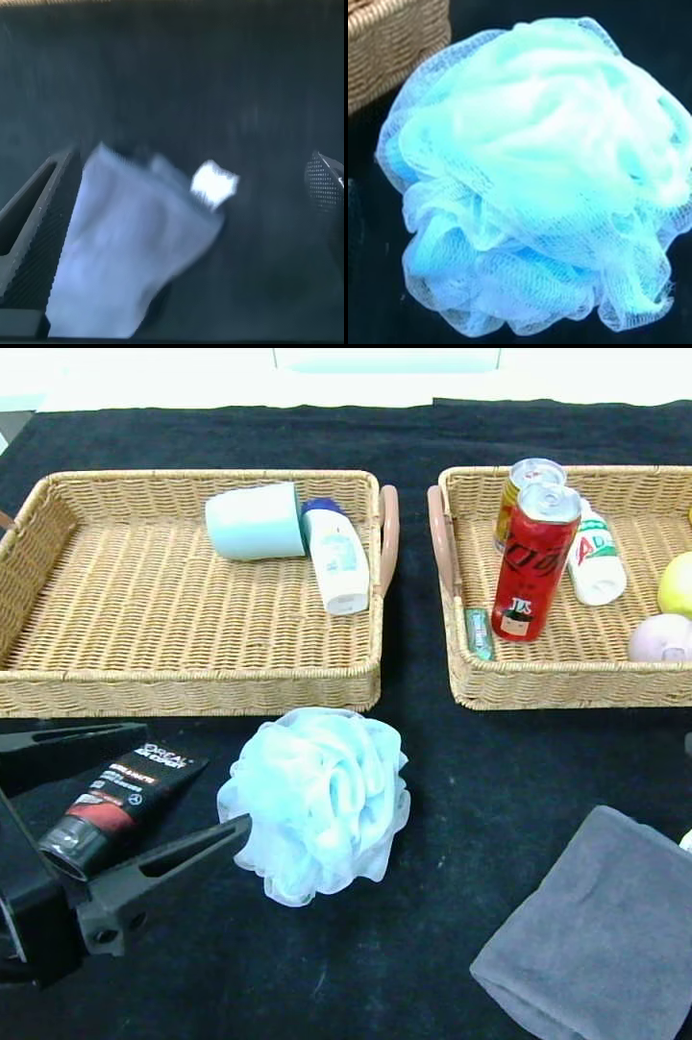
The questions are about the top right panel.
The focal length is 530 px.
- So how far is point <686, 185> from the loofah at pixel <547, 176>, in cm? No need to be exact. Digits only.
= 6
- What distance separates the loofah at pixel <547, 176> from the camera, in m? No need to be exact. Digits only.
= 0.19
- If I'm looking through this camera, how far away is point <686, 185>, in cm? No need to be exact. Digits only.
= 21
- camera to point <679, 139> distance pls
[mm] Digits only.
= 219
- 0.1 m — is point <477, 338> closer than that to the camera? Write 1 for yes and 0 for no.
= 0
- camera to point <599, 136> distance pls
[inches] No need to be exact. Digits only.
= 8
